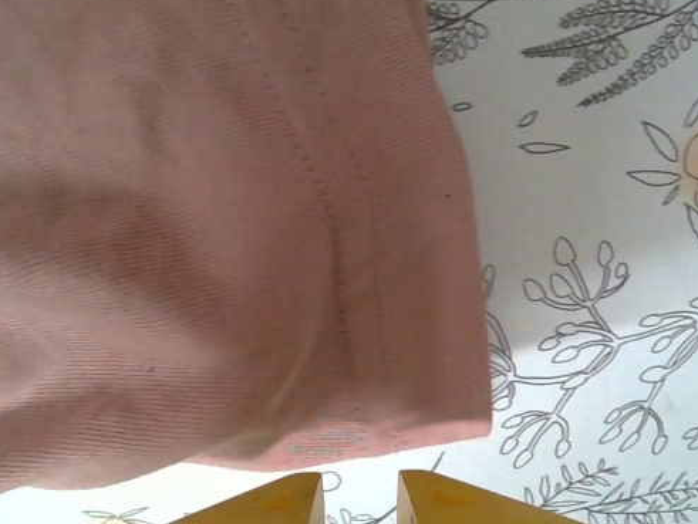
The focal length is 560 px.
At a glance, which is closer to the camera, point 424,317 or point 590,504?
point 424,317

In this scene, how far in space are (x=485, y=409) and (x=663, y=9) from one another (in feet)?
0.26

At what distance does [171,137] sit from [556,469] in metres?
0.11

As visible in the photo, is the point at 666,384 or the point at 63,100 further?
the point at 666,384

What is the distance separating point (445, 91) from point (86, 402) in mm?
86

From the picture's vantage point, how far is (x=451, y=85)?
0.10 meters

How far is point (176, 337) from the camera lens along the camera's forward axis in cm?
10.0

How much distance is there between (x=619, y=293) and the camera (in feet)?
0.37

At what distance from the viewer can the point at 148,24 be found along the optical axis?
0.09m

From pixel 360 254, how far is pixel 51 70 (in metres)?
0.06

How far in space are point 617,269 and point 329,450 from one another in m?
0.07

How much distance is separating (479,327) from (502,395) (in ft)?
0.07

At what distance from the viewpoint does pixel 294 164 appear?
0.319ft

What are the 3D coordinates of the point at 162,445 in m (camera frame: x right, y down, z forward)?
(-0.035, 0.034, 0.103)

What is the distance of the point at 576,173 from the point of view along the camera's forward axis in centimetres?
10.4

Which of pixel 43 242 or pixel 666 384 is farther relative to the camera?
pixel 666 384

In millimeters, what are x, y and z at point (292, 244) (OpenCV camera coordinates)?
(-10, -3, 100)

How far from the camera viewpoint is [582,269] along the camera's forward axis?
11.0cm

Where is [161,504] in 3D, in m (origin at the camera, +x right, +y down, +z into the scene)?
(-0.041, 0.053, 0.119)

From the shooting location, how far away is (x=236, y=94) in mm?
94

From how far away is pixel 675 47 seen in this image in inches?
3.88
